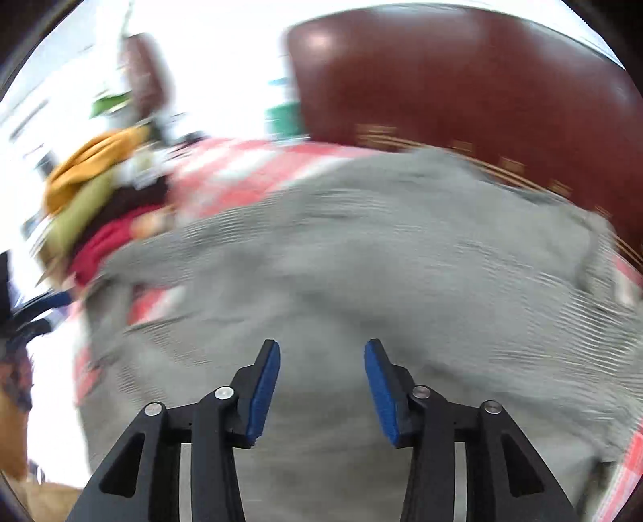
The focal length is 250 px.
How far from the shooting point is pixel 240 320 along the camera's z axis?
0.584ft

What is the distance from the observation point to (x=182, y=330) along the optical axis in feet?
0.603

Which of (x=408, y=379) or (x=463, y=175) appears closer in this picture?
(x=408, y=379)

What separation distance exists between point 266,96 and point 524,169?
0.522 m

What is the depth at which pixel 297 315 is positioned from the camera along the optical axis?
0.171m

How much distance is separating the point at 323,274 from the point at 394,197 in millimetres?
105

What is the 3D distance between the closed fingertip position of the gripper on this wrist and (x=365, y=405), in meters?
0.042

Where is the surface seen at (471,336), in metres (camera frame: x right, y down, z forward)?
(0.088, 0.034, 0.126)

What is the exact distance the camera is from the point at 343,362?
0.474ft

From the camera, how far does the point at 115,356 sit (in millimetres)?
180

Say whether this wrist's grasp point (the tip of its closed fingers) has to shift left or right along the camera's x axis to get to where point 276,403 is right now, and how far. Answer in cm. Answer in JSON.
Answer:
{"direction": "left", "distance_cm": 2.8}

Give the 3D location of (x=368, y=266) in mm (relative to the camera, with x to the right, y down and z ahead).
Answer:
(32, -9, 174)

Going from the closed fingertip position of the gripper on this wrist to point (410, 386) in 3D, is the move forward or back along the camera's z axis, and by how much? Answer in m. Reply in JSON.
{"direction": "back", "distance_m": 0.052}

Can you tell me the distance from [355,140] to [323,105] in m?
0.093

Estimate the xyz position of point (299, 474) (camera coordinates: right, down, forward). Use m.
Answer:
(-0.013, 0.105, 0.103)

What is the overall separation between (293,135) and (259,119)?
0.124 meters

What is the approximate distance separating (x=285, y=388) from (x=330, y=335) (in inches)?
1.75

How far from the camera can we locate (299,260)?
192 millimetres

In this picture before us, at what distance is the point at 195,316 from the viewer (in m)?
0.189

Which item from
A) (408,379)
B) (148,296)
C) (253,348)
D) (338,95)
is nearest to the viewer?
(408,379)

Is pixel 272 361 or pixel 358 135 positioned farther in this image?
pixel 358 135

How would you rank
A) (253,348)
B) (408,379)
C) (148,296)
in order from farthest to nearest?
(148,296) > (253,348) > (408,379)

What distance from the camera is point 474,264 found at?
153 millimetres

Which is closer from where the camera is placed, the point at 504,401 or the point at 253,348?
the point at 504,401

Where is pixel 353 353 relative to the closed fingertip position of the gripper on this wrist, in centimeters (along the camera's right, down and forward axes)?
(1.7, 0.9, 1.7)

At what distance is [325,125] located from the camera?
0.411m

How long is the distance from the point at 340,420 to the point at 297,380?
1.42 inches
